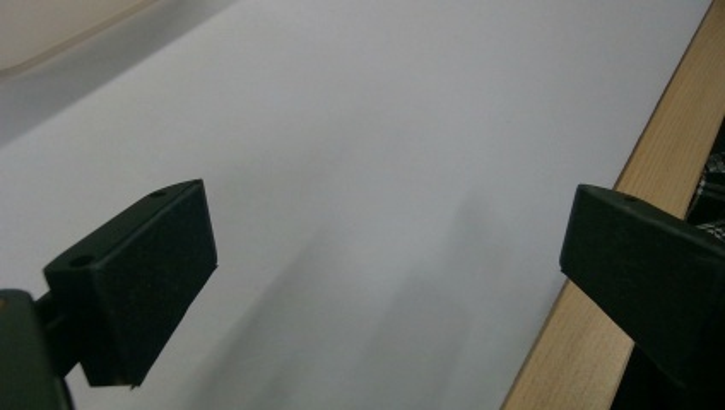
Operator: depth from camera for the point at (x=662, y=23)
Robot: about 207 millimeters
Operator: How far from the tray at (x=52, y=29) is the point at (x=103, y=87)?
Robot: about 33 millimeters
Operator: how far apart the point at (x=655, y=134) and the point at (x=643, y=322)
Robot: about 133 millimeters
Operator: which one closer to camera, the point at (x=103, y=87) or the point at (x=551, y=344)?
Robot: the point at (x=551, y=344)
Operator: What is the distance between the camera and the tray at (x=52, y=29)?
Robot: about 170 millimeters
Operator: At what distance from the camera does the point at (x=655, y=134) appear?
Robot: about 166 millimeters
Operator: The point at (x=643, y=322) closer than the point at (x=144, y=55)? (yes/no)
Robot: yes
